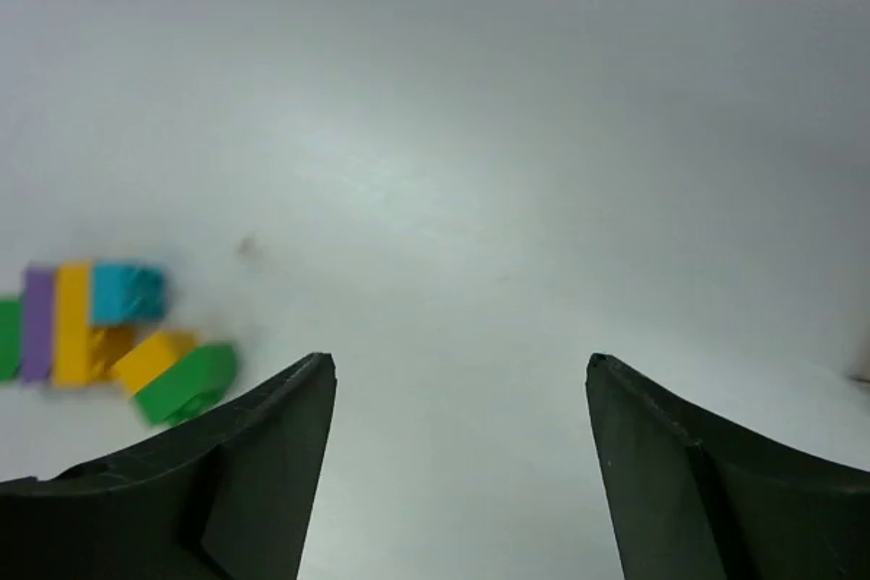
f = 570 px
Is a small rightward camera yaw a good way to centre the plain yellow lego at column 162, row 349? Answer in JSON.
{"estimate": "no"}
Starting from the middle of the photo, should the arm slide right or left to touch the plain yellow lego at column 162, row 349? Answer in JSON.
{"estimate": "left"}
